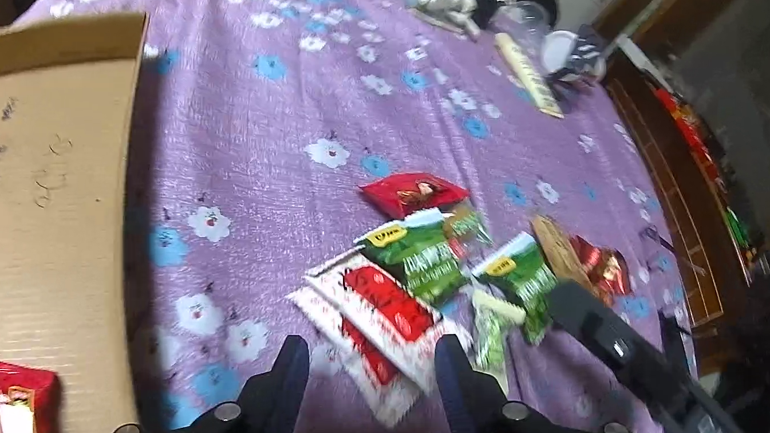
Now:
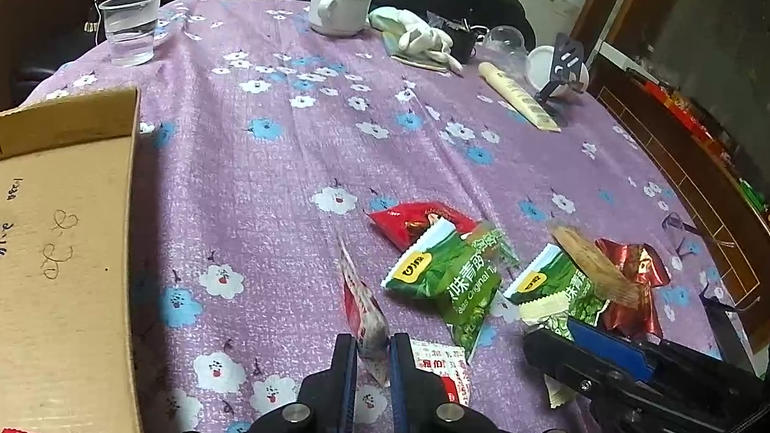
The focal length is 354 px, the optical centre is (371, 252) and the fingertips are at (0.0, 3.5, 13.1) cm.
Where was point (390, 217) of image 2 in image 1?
[380, 184]
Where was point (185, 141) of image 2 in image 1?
[189, 72]
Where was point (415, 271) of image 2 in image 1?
[386, 238]
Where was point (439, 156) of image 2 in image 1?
[437, 123]
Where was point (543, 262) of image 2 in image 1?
[515, 248]
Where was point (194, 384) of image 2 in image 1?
[175, 323]
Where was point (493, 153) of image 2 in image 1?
[490, 128]
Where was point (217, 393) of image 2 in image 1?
[195, 334]
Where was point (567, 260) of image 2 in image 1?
[538, 252]
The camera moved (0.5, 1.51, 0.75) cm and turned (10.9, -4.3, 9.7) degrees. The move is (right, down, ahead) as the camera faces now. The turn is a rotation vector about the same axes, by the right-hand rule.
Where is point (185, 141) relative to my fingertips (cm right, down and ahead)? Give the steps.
Match in image 1: (189, 72)
Lens distortion: too large to triangulate
Depth ≈ 20.1 cm
Right of the camera ≈ -12.1 cm
Down from the camera ≈ -7.3 cm
Offset = (right, down, depth) - fingertips = (-12.1, -7.3, 20.1) - (0.0, 3.5, 13.1) = (-12.1, -10.8, 7.0) cm
Between the fingers? no
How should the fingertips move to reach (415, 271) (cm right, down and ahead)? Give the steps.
Match in image 1: (386, 238)
Lens distortion: small
Corrected for the turn = (386, 238) rotated by (-10.9, 4.3, -9.7) degrees = (416, 301)
Parallax in y = 301 - 271 = 30 px
Pixels from centre = 301 - 252 = 49 px
Depth = (focal length × move down - pixels from centre × move ahead) / parallax = (354 × 1.51 - 49 × 0.75) / 30 = (534.54 - 36.75) / 30 = 497.79 / 30 = 16.6 cm
Right of the camera = (x - centre x) × depth / focal length = (415 - 371) × 16.6 / 354 = 2.1 cm
Down from the camera = (y - centre y) × depth / focal length = (271 - 252) × 16.6 / 354 = 0.9 cm
Offset = (right, down, depth) - fingertips = (2.1, 0.9, 16.6) - (0.0, 3.5, 13.1) = (2.1, -2.6, 3.5) cm
Between the fingers? no
